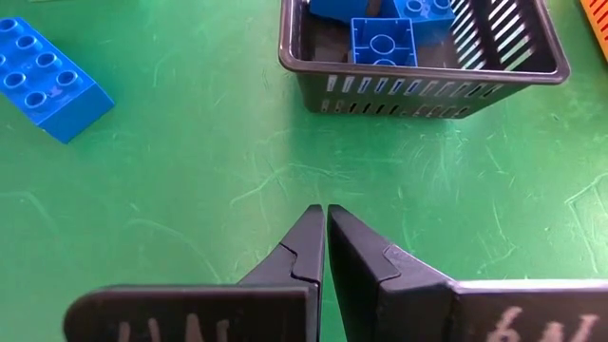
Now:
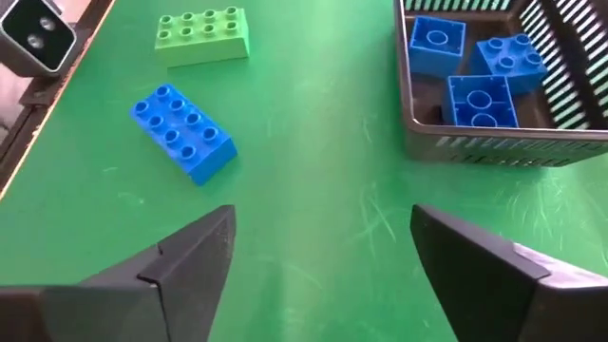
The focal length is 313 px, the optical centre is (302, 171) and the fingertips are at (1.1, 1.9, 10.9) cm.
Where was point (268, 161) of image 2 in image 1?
[151, 114]
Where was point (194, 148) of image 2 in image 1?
[44, 95]
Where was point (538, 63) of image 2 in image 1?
[446, 7]
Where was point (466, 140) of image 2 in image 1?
[356, 81]
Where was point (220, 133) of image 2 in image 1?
[80, 78]
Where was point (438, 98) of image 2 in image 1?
[346, 46]
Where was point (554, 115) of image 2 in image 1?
[461, 65]
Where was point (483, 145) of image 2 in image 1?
[376, 89]
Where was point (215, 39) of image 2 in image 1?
out of view
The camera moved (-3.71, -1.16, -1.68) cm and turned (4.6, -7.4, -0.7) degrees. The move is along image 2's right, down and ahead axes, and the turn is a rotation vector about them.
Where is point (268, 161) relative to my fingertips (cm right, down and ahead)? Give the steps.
In image 1: (151, 114)
Lens distortion: small
With the camera's turn undone = (151, 114) rotated by (-4.6, 7.4, 0.7) degrees = (200, 140)
Shift in x = 200 - 268 = -68 px
Pixels from centre = 200 - 302 = -102 px
Depth = (focal length * move right - pixels from centre * move ahead) / shift = (313 * (-3.71) - (-102) * (-1.68)) / (-68) = (-1161.23 - 171.36) / (-68) = -1332.59 / (-68) = 19.6 cm
Right of the camera = (x - centre x) * depth / focal length = (268 - 302) * 19.6 / 313 = -2.1 cm
Down from the camera = (y - centre y) * depth / focal length = (161 - 171) * 19.6 / 313 = -0.6 cm
From the fingertips = (right, down, depth) - fingertips = (-2.1, -0.6, 19.6) - (1.1, 1.9, 10.9) = (-3.2, -2.5, 8.7) cm
Between the fingers? no
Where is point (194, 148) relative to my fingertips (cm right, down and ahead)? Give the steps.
In image 1: (44, 95)
Lens distortion: small
With the camera's turn undone = (44, 95) rotated by (-4.6, 7.4, 0.7) degrees = (110, 124)
Shift in x = 110 - 194 = -84 px
Pixels from centre = 110 - 302 = -192 px
Depth = (focal length * move right - pixels from centre * move ahead) / shift = (313 * (-3.71) - (-192) * (-1.68)) / (-84) = (-1161.23 - 322.56) / (-84) = -1483.79 / (-84) = 17.7 cm
Right of the camera = (x - centre x) * depth / focal length = (194 - 302) * 17.7 / 313 = -6.1 cm
Down from the camera = (y - centre y) * depth / focal length = (148 - 171) * 17.7 / 313 = -1.3 cm
From the fingertips = (right, down, depth) - fingertips = (-6.1, -1.3, 17.7) - (1.1, 1.9, 10.9) = (-7.2, -3.2, 6.8) cm
Between the fingers? no
